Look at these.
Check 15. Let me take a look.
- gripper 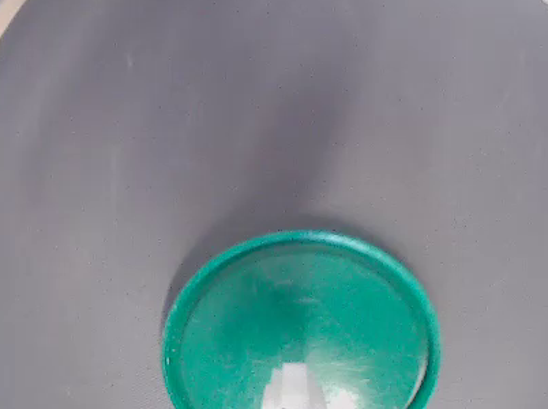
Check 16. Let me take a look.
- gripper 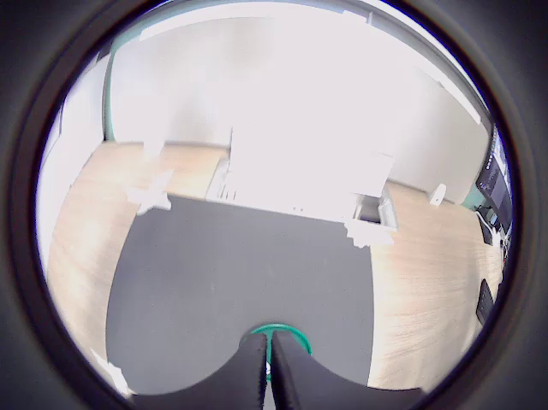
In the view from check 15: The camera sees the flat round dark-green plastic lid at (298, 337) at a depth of 10.7 centimetres.
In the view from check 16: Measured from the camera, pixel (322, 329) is 27.3 centimetres away.
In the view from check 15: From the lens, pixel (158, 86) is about 11.9 centimetres away.
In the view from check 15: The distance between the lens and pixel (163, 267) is 11.2 centimetres.
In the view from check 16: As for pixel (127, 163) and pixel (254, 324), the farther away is pixel (127, 163).
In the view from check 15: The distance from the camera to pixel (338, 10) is 12.1 centimetres.
